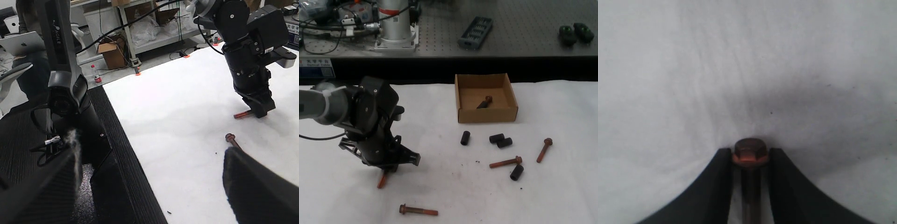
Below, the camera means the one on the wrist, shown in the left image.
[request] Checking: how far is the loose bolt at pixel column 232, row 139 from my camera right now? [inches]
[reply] 19.0 inches
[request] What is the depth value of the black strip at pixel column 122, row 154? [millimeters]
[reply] 514 millimeters
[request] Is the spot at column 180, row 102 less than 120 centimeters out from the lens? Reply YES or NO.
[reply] YES
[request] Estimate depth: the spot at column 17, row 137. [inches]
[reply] 24.8 inches
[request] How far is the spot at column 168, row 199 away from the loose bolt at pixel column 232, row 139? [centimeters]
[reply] 18.1 centimeters
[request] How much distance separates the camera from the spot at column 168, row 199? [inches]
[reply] 16.1 inches
